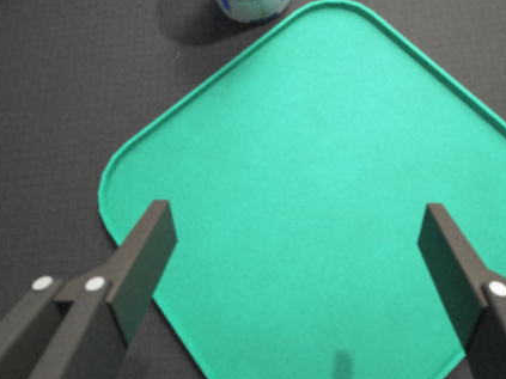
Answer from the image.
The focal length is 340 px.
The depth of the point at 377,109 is 26.7cm.
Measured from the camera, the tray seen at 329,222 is 25.7cm away.
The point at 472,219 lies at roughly 23.6cm from the camera.
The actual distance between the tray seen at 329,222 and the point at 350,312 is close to 6.5cm.
